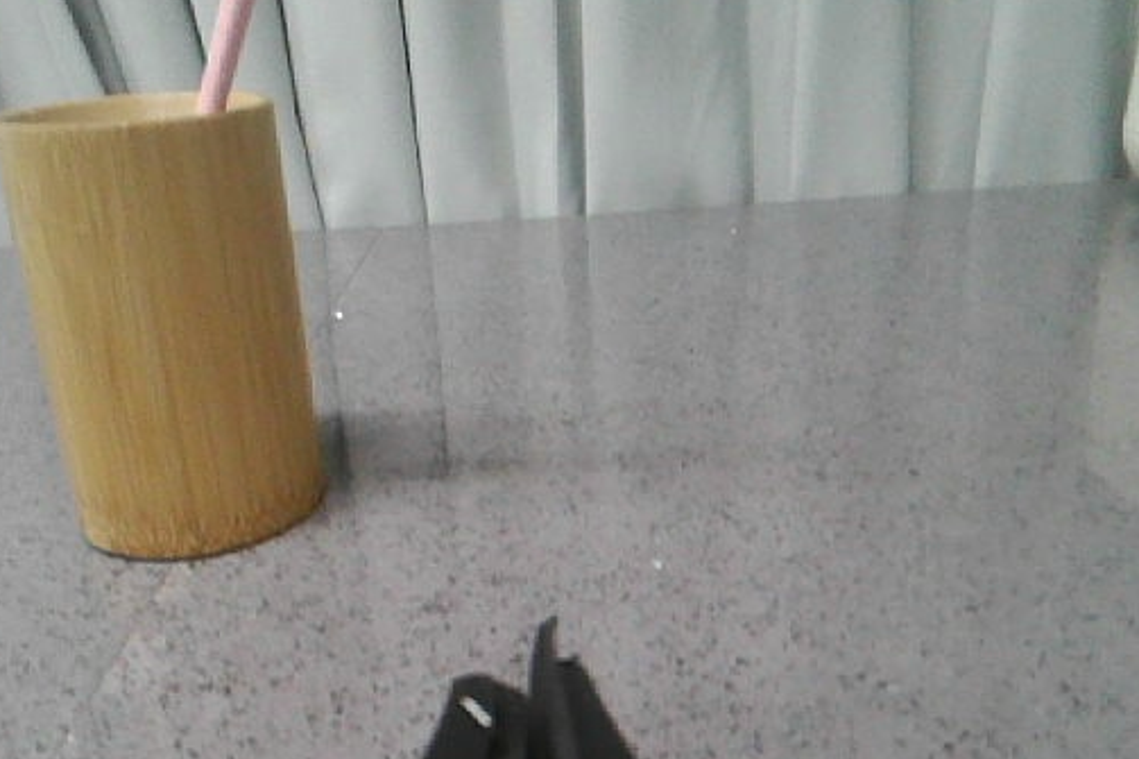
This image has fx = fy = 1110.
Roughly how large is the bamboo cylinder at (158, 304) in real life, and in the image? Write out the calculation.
Actual size ≈ 15.1 cm
Opposite edges: (128, 97), (196, 554)
Size in pixels = sqrt((196 - 128)^2 + (554 - 97)^2) = 462 px
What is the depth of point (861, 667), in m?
0.27
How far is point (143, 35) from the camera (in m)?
0.71
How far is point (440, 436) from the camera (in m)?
0.43
